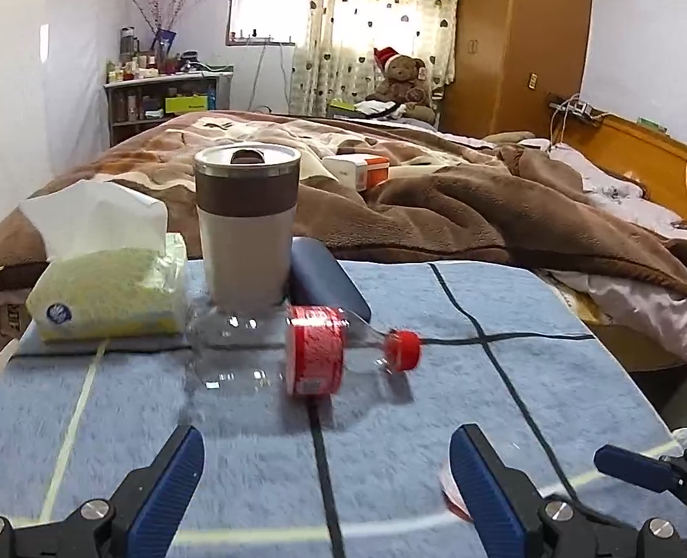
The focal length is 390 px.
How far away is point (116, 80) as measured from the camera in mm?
1818

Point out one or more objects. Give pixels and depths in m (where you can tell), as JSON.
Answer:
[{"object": "empty clear bottle", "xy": [311, 356]}, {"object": "tissue pack", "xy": [106, 289], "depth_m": 0.265}, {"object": "cup", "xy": [449, 493]}, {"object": "dark blue case", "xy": [327, 276], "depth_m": 0.360}, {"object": "lidded tumbler", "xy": [246, 225], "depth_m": 0.293}]

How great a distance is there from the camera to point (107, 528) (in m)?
0.060

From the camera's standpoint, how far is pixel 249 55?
2.249 metres

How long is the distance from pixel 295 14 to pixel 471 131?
134.0 cm

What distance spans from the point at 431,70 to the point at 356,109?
2.079 feet

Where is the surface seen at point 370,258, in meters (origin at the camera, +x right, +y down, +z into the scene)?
(0.040, -0.030, 0.588)

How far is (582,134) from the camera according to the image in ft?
5.526

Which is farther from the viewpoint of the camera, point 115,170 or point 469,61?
point 469,61

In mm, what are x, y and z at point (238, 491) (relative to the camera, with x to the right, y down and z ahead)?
(-58, 116, 189)

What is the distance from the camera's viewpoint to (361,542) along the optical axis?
0.563 ft

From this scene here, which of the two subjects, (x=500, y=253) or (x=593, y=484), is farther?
(x=500, y=253)

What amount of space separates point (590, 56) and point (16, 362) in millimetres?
2586

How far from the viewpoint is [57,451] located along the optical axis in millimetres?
182

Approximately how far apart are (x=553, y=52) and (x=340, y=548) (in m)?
2.374

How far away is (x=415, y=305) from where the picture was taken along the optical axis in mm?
373

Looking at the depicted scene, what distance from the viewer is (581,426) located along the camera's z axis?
0.254 meters
